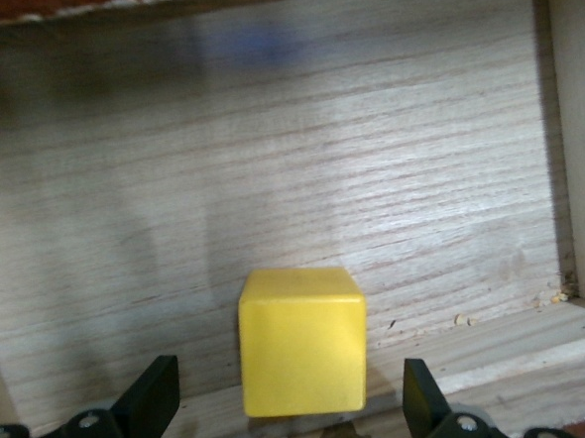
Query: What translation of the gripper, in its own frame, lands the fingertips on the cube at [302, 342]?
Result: right: 0.2 inches / up: 0.7 inches / back: 0.7 inches
